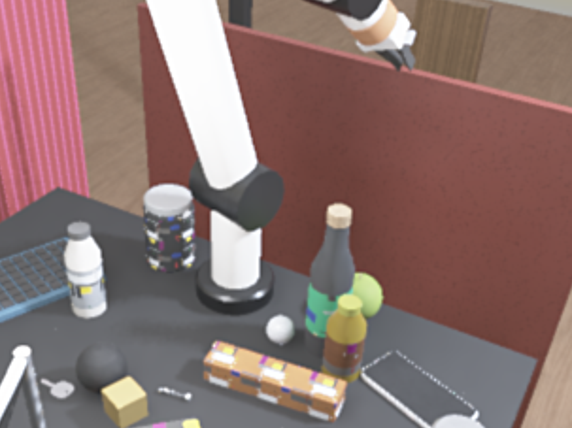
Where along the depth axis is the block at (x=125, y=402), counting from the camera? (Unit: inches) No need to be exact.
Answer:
approx. 36 inches
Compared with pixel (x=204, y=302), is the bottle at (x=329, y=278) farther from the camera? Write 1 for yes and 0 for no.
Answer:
0
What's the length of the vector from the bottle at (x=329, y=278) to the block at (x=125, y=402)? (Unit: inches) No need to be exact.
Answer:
approx. 12 inches
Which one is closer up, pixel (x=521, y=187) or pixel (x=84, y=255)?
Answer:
pixel (x=84, y=255)
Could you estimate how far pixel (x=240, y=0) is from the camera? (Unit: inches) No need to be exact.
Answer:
approx. 102 inches
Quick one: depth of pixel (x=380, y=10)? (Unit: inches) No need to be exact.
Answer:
approx. 45 inches
